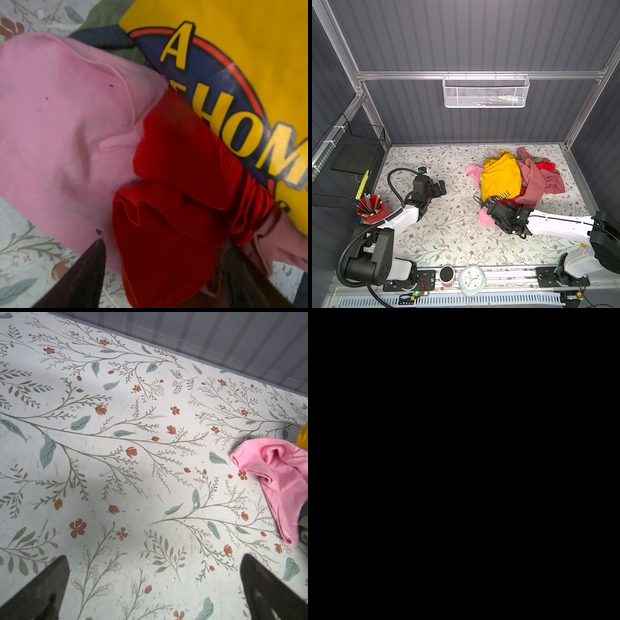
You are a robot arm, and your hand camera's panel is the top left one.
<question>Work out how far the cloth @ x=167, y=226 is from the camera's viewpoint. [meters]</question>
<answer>0.121</answer>
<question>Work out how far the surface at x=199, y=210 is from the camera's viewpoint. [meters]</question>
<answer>0.124</answer>
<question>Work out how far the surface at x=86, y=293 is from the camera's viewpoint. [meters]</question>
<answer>0.074</answer>
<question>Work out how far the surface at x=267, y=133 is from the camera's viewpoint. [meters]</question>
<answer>0.077</answer>
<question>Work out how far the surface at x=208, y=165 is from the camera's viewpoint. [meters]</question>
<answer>0.115</answer>
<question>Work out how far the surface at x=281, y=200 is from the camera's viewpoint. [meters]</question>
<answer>0.083</answer>
